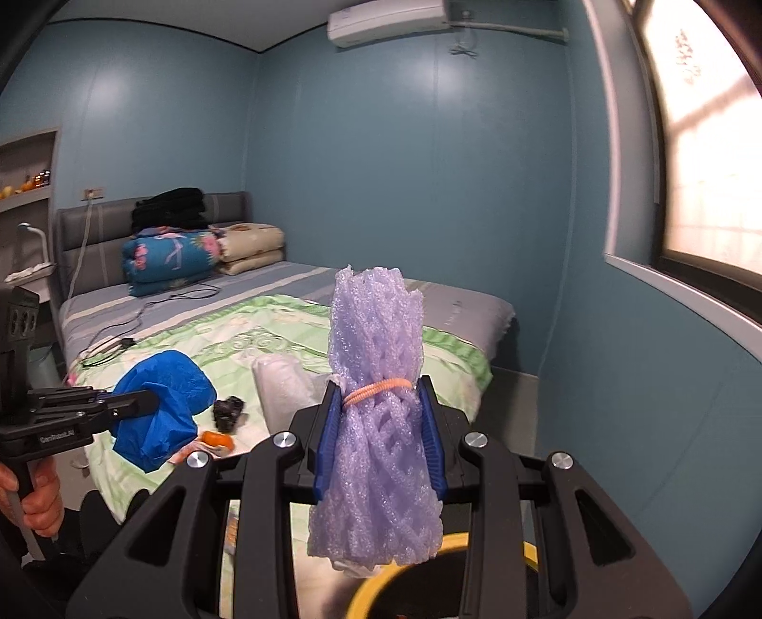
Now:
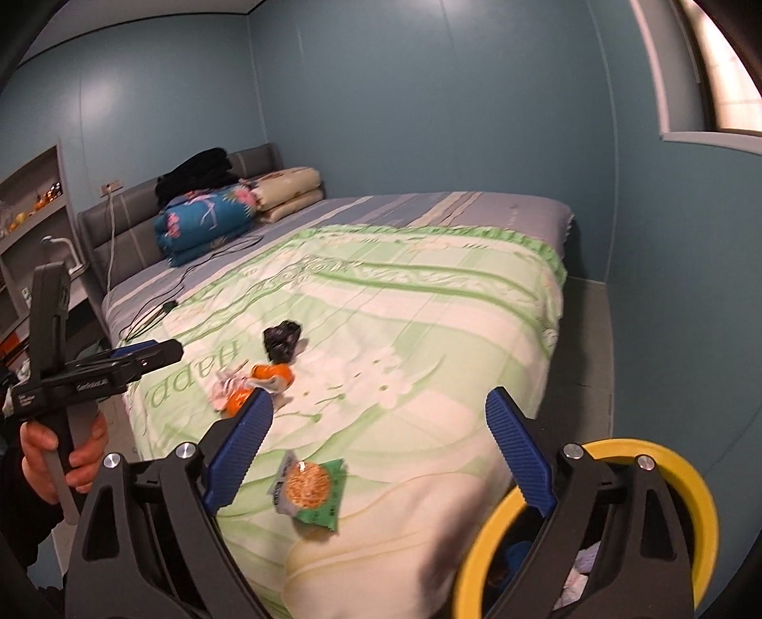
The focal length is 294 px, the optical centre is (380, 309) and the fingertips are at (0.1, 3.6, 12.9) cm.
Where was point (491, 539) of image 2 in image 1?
[365, 598]
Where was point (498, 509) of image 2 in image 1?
[372, 579]
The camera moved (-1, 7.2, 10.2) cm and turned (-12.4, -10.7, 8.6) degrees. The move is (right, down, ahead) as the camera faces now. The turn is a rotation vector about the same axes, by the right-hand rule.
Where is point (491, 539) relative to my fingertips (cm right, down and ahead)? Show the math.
Same point in image 1: (365, 598)
Lens distortion: too large to triangulate
Estimated depth ≈ 16.6 cm
Right of the camera ≈ 8.8 cm
Down from the camera ≈ 18.3 cm
From the fingertips = (right, down, depth) - fingertips = (8.8, 18.3, 16.6) - (0.1, 3.6, 12.9) = (8.7, 14.7, 3.7) cm
Between the fingers? no
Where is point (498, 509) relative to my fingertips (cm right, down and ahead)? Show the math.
Same point in image 1: (372, 579)
Lens distortion: too large to triangulate
Estimated depth ≈ 18.6 cm
Right of the camera ≈ 9.8 cm
Down from the camera ≈ 16.5 cm
From the fingertips = (right, down, depth) - fingertips = (9.8, 16.5, 18.6) - (0.1, 3.6, 12.9) = (9.7, 12.9, 5.7) cm
Between the fingers? no
